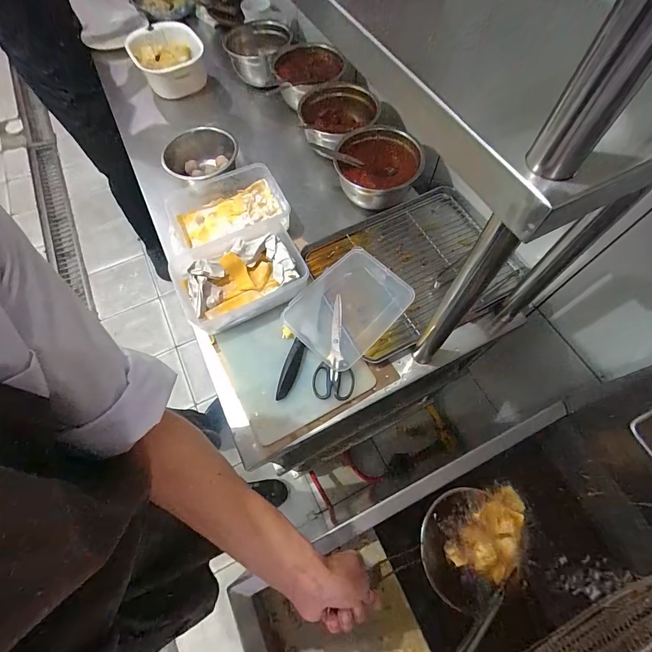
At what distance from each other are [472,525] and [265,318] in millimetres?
550

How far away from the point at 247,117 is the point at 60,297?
1.025 m

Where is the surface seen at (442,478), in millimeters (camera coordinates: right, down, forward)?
(181, 238, 529)

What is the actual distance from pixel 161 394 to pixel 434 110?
3.647 feet

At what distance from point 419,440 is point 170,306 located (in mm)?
1343

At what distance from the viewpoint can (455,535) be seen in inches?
24.20

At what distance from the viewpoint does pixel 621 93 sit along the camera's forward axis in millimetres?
203

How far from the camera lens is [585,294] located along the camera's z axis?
616mm

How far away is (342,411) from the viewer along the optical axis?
1.982ft

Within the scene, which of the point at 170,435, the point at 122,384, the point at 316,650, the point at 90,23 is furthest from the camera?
the point at 90,23

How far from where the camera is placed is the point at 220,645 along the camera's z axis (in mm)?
1160

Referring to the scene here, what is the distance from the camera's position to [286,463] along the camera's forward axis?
0.870 metres

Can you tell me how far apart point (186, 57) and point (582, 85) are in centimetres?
117.6

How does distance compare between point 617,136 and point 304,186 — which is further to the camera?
point 304,186

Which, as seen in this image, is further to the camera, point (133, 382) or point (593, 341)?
point (593, 341)

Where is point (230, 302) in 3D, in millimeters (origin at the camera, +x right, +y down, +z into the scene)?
(-191, -47, 679)

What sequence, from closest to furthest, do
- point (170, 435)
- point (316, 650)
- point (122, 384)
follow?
point (122, 384)
point (170, 435)
point (316, 650)

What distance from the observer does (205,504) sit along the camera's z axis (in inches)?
14.25

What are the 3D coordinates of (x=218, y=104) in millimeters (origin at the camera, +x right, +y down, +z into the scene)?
(-333, -684, 1048)

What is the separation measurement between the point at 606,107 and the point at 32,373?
0.411 meters

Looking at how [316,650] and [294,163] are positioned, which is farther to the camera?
[294,163]

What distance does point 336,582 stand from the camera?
1.237 feet

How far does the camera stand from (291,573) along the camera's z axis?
1.204ft
